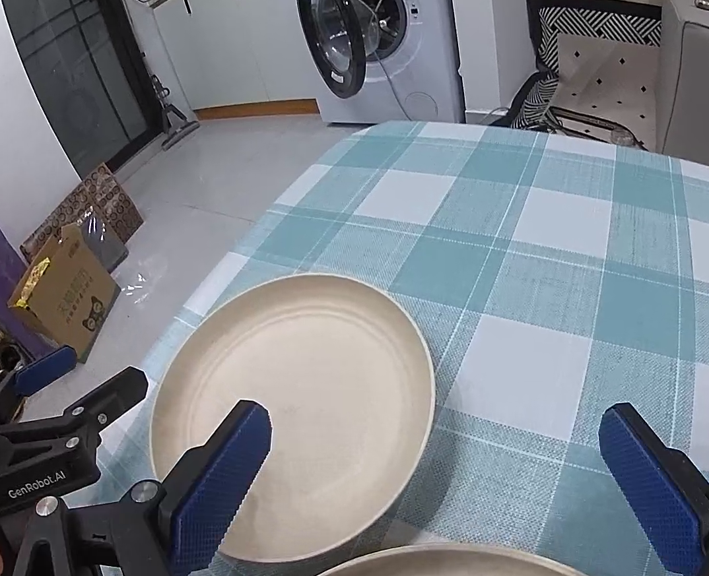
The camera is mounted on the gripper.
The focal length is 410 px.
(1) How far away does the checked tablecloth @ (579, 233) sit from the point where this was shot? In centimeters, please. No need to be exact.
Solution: About 29 cm
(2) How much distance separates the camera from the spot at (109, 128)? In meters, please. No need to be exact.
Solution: About 1.93 m
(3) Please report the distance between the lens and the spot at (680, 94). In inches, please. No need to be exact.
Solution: About 24 in
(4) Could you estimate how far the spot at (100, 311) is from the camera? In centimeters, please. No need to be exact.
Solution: About 120 cm
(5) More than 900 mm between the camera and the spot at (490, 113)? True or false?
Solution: True
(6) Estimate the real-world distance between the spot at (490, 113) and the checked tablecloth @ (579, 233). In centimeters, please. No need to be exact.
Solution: About 110 cm
